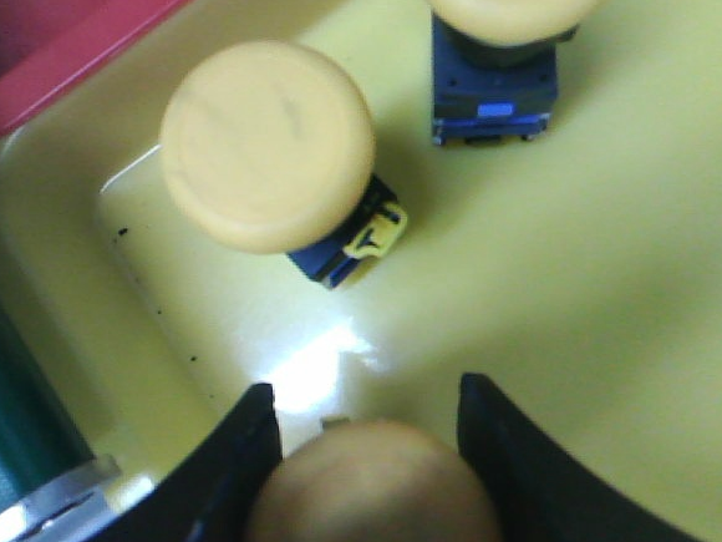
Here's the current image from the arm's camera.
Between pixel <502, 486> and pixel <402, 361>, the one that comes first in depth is pixel <502, 486>.
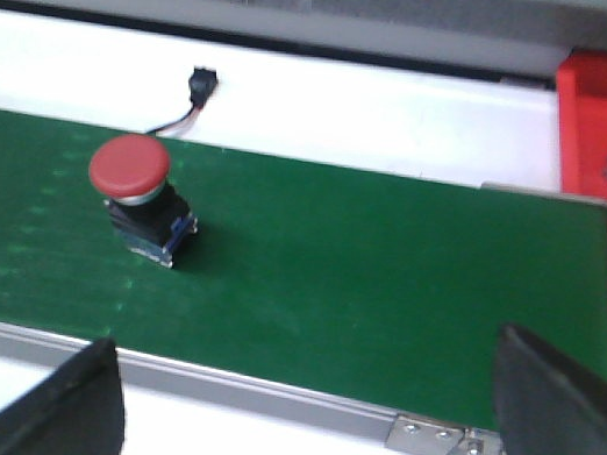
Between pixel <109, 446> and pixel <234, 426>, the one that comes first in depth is pixel <109, 446>.
